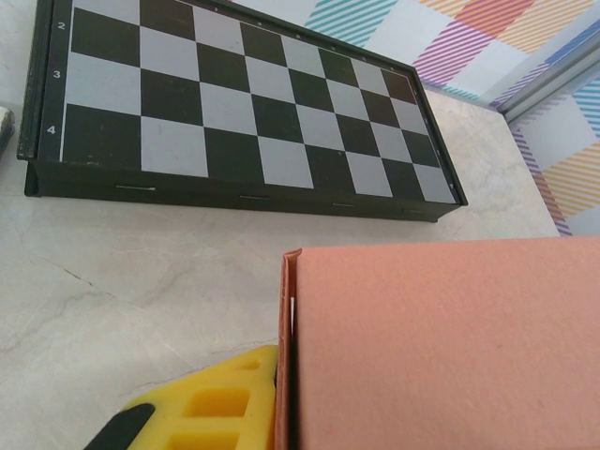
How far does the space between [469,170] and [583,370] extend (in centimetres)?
46.7

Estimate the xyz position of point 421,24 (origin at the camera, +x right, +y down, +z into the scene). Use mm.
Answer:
(156, -249, 450)

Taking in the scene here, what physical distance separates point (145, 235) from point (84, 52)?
12.0 centimetres

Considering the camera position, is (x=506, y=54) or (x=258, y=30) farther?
(x=506, y=54)

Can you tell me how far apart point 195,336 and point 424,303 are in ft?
0.635

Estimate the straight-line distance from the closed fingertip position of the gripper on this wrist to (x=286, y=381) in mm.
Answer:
30

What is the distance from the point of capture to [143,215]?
0.244m

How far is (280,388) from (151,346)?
17.7cm

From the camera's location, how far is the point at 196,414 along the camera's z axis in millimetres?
66

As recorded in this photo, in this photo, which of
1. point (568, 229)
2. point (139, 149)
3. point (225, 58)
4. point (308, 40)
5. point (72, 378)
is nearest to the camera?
point (72, 378)

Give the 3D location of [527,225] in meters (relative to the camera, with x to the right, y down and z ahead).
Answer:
(0.309, -0.001, 0.486)

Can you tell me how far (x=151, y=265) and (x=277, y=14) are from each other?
0.313 m

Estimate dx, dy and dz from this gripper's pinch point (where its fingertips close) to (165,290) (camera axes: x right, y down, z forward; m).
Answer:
(-0.082, 0.005, 0.138)

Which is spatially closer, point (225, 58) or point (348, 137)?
point (225, 58)

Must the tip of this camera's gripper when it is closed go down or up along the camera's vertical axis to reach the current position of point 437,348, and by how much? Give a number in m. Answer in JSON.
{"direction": "up", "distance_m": 0.016}

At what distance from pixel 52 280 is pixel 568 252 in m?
0.232

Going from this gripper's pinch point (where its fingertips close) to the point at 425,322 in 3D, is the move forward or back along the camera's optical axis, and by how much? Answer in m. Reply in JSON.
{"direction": "back", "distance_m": 0.033}

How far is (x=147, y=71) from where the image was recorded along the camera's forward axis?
24.4cm

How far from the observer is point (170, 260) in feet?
0.787

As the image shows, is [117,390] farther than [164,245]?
No

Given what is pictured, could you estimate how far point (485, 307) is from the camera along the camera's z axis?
0.060 m

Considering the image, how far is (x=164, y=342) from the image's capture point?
0.714 feet

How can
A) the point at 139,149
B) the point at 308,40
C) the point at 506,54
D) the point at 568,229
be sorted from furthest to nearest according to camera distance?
the point at 568,229 > the point at 506,54 > the point at 308,40 > the point at 139,149

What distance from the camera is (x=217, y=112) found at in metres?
0.258

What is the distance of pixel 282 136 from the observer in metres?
0.279

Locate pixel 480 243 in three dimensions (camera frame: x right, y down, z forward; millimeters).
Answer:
(35, 3, 69)

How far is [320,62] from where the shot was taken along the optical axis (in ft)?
1.122
